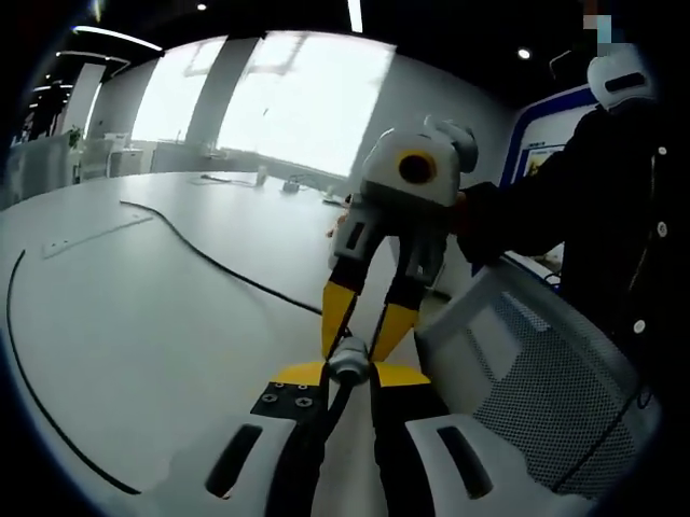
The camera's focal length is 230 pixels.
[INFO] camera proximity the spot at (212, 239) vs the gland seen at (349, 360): The gland seen at (349, 360)
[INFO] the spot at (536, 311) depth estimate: 183 mm
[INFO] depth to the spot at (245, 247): 412 mm
